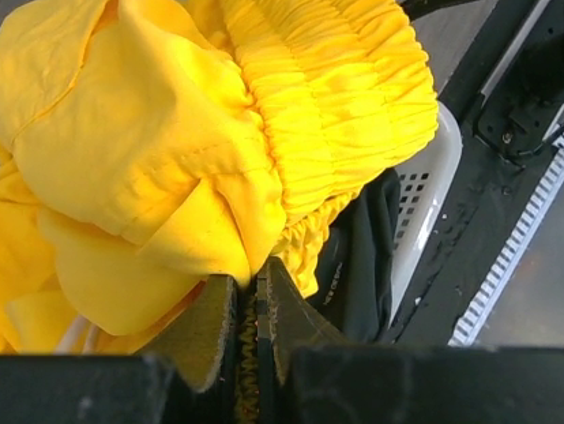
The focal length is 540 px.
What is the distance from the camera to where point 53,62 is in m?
0.14

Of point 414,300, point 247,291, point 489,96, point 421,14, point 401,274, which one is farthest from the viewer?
point 489,96

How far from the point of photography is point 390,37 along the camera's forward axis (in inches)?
5.16

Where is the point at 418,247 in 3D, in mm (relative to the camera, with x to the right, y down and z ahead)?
(102, 26, 405)

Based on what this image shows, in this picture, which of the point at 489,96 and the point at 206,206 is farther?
the point at 489,96

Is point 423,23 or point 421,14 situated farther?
point 423,23

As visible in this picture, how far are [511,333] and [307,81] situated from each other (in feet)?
1.61

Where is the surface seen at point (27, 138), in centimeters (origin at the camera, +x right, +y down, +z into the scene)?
(-7.0, -2.0, 14.4)

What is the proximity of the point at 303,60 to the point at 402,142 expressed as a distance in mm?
32

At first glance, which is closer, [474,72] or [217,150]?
[217,150]

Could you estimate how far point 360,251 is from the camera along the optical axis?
1.325ft

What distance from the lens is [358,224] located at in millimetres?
418

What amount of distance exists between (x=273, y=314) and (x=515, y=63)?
0.55 m

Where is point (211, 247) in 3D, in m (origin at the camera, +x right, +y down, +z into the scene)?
(-0.016, 0.008, 0.122)

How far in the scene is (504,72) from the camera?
561 millimetres

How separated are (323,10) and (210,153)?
0.162ft

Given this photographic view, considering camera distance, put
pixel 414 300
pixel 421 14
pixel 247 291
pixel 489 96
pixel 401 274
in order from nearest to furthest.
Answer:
1. pixel 247 291
2. pixel 421 14
3. pixel 401 274
4. pixel 414 300
5. pixel 489 96

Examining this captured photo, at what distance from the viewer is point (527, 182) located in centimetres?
56.0

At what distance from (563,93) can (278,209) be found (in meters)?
0.50

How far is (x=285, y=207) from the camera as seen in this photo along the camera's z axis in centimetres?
12.9

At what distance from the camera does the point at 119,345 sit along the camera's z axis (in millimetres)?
160

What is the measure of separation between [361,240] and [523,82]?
11.29 inches

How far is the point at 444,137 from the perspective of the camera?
1.387 ft
